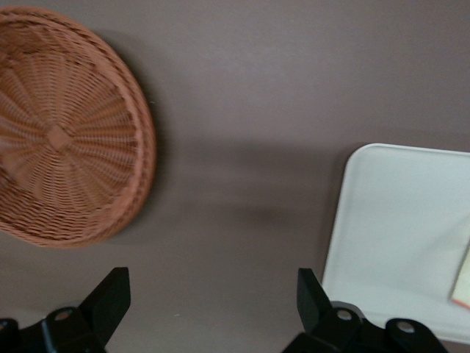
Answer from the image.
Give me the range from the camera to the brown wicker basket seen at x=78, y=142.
The brown wicker basket seen at x=78, y=142 sits about 0.384 meters away.
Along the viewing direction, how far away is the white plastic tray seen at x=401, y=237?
The white plastic tray seen at x=401, y=237 sits about 0.377 meters away.
